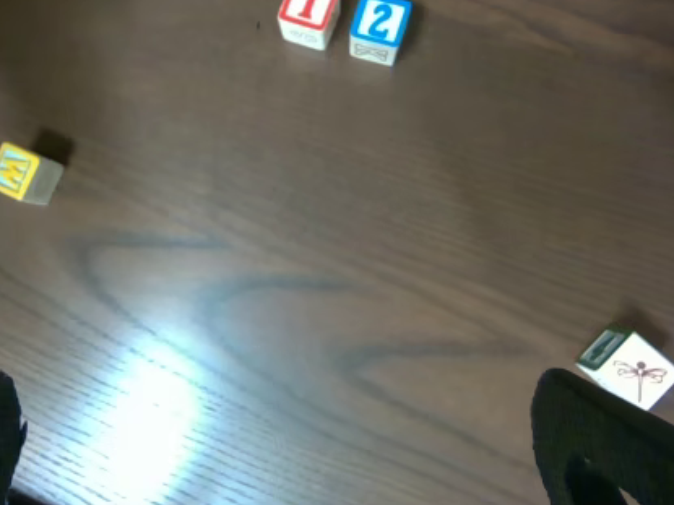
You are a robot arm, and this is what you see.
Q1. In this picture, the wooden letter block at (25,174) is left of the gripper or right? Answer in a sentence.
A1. From the hand's current position, the wooden letter block at (25,174) is to the left.

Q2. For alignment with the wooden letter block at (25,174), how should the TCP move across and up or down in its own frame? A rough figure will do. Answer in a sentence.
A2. The alignment correction needed for the wooden letter block at (25,174) in the gripper frame is 0.16 m left and 0.04 m down.

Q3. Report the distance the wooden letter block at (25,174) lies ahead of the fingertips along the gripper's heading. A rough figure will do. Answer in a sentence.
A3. The wooden letter block at (25,174) lies ahead of the gripper tips, along the gripper axis, by 0.24 m.

